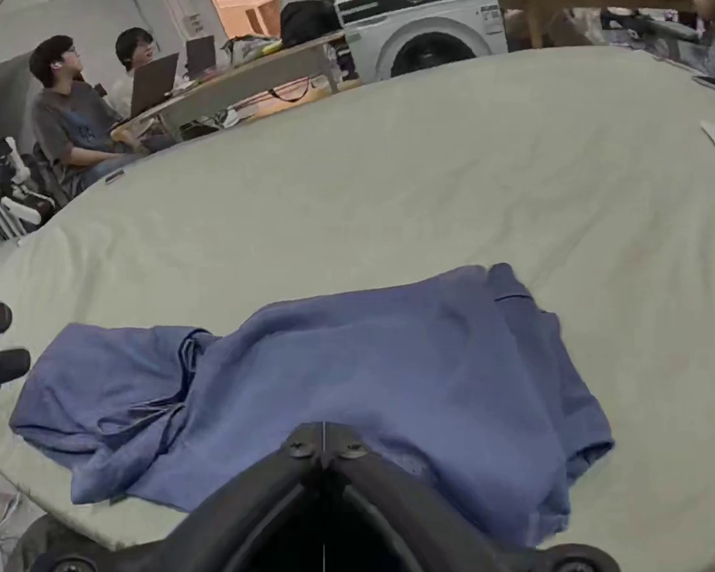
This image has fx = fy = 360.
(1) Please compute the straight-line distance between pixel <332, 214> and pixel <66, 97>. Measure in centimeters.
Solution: The distance is about 178.1 centimeters.
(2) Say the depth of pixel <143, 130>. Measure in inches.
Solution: The camera is 54.0 inches from pixel <143, 130>.
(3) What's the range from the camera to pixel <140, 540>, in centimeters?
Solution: Maybe 16.0 centimeters.
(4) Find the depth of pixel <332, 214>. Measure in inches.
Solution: Estimated at 15.1 inches.
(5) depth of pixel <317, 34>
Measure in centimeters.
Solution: Its depth is about 112.0 centimeters.
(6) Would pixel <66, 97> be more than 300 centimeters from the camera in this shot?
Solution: Nope.
